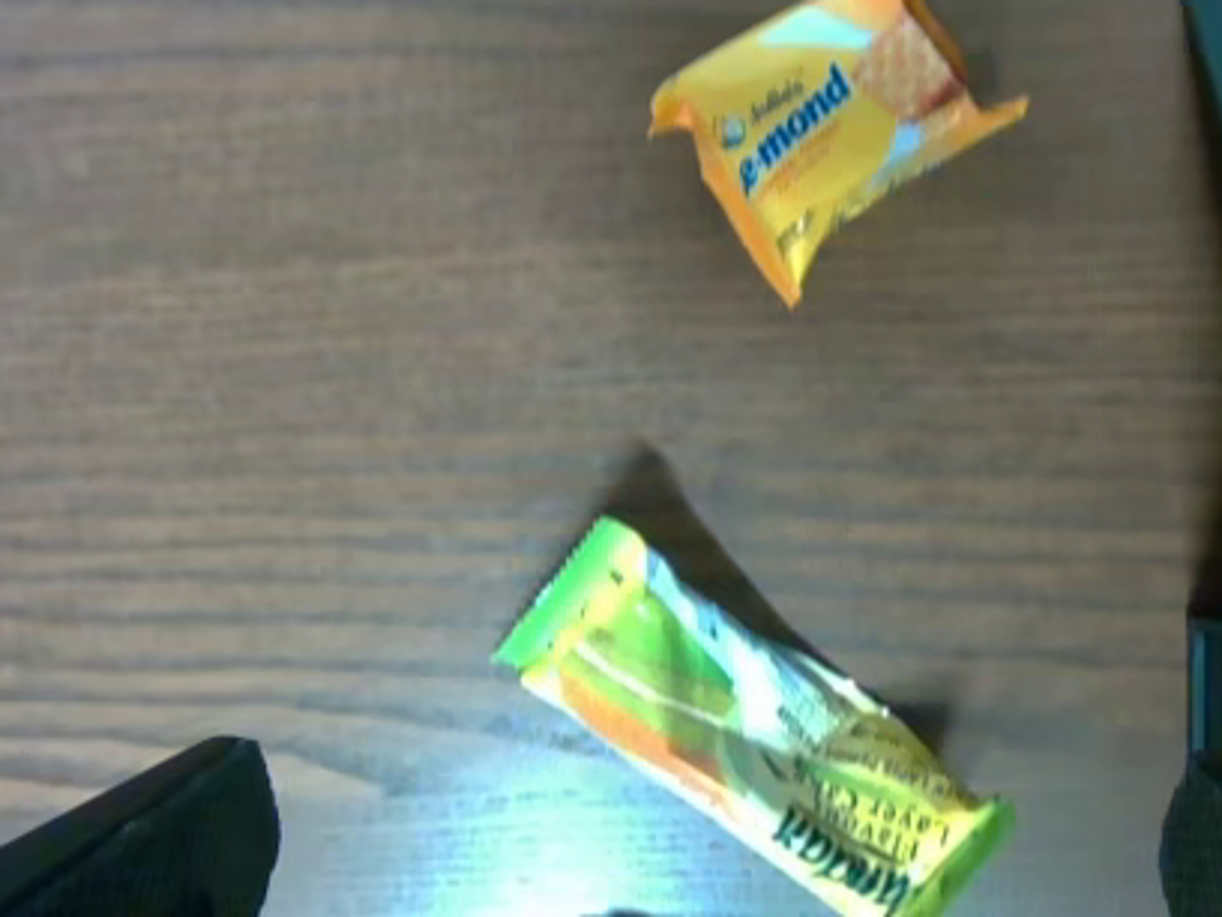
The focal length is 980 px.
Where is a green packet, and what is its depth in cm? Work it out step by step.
Pixel: (726, 714)
Edge pixels: (555, 578), (953, 892)
Size in the image = sqrt((953 - 555)**2 + (892 - 578)**2) = 507 px
Real size ~ 11.6 cm
Depth = focal length * real size / size in the image = 980 * 11.6 / 507 = 22.4 cm
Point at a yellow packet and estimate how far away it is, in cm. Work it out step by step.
Pixel: (828, 109)
Edge pixels: (720, 200), (938, 26)
Size in the image = sqrt((938 - 720)**2 + (200 - 26)**2) = 279 px
Real size ~ 6.5 cm
Depth = focal length * real size / size in the image = 980 * 6.5 / 279 = 22.8 cm
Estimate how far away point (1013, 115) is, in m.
0.235
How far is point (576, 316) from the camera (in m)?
0.255
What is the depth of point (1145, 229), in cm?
25.1
